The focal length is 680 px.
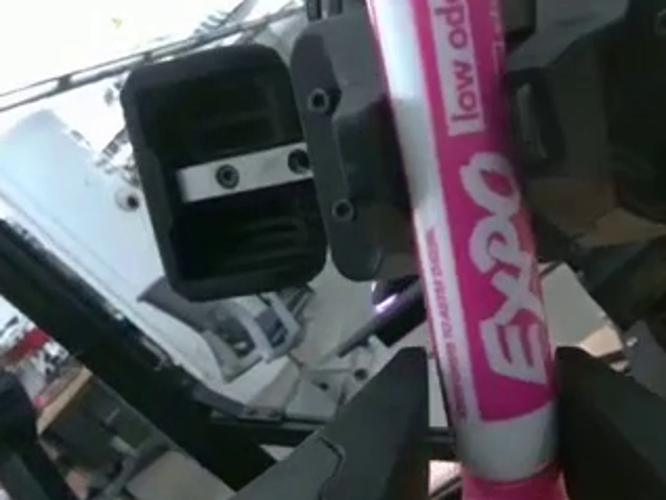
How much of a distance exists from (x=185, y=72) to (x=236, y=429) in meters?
0.435

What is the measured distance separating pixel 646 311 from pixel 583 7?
39.8cm

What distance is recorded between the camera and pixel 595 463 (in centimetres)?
8.1

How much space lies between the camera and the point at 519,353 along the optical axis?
9.0 centimetres

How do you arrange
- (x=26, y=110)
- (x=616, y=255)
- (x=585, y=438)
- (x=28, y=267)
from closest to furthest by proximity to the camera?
1. (x=585, y=438)
2. (x=616, y=255)
3. (x=28, y=267)
4. (x=26, y=110)

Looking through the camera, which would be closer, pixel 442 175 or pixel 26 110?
pixel 442 175

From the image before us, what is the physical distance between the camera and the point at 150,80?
0.173m

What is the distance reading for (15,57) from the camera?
3807 millimetres

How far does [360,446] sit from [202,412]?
1.672 feet

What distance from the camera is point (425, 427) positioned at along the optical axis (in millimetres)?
87

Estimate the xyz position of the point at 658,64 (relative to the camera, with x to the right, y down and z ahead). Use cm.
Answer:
(6.5, -3.7, 12.9)

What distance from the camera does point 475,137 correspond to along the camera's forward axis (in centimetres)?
8.4

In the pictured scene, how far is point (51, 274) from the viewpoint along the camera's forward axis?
0.536 metres

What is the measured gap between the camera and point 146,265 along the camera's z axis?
3.819 meters

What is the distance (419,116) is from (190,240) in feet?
0.343

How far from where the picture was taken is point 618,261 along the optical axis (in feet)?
1.477

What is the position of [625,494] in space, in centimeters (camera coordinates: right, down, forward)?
(3.2, 2.7, 7.2)

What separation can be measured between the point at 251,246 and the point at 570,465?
10.6 centimetres

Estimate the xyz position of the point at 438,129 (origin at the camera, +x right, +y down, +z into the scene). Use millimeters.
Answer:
(13, -15, 83)

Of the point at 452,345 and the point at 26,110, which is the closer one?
the point at 452,345

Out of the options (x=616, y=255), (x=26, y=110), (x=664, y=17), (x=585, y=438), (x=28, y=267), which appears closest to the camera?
(x=585, y=438)

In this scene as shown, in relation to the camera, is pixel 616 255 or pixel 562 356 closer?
pixel 562 356
